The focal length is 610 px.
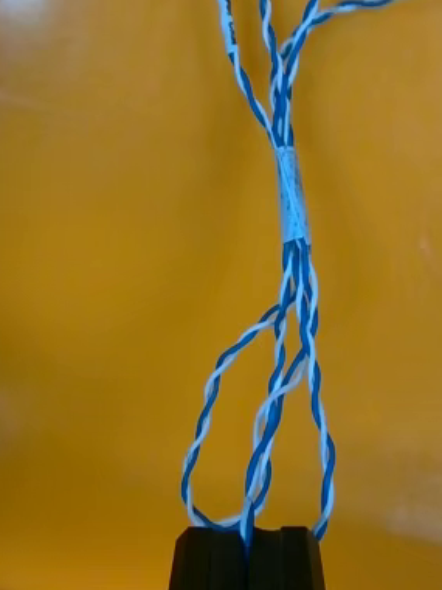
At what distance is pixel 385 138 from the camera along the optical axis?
0.14 m

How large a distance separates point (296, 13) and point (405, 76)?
29 millimetres

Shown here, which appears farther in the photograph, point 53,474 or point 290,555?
point 53,474

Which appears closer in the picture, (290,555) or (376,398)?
(290,555)

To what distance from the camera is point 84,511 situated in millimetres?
173

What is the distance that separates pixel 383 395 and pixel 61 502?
9.2 centimetres

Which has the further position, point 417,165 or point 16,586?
point 16,586

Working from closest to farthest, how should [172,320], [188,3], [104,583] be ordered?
[188,3]
[172,320]
[104,583]

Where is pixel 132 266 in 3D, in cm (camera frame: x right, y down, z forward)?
(-2.2, -0.7, 15.3)

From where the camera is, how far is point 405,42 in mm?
135

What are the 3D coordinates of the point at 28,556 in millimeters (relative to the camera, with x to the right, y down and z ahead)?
(-53, 72, 178)

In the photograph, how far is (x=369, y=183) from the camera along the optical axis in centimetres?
14.4

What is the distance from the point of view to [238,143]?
0.469 feet

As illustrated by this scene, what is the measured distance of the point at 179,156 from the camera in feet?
0.47

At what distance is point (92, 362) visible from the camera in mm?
161

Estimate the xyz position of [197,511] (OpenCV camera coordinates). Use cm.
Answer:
(-0.6, 5.7, 16.8)

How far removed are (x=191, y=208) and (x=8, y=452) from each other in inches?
3.24

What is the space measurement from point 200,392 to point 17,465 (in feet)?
0.18

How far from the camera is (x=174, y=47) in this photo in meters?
0.14

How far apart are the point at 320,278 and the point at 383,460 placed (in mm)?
53

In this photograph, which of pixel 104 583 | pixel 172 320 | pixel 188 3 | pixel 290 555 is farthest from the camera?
pixel 104 583

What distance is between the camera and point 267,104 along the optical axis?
0.459 ft

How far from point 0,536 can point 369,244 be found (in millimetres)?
128
